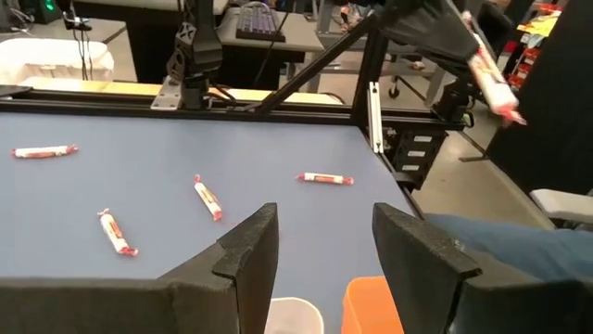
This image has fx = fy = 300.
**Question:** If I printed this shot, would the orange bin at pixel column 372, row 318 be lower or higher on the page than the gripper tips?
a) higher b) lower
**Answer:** b) lower

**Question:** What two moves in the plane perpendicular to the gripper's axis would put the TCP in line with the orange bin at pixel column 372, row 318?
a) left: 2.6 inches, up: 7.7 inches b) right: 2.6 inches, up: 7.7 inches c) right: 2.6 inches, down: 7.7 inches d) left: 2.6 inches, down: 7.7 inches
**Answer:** c) right: 2.6 inches, down: 7.7 inches

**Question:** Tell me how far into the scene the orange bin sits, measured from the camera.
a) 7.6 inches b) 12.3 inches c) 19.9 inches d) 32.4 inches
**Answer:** b) 12.3 inches

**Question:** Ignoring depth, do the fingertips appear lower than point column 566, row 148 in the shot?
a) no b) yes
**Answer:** b) yes

